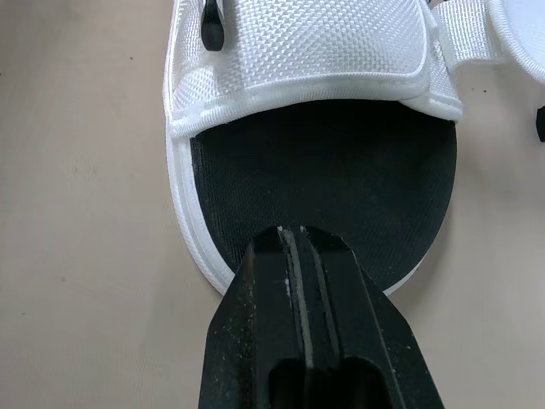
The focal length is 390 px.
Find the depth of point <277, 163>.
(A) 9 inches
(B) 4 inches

(B)

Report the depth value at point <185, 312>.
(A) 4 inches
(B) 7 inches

(A)

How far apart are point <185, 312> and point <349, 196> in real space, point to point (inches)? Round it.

2 inches

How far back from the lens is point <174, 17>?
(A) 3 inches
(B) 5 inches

(B)

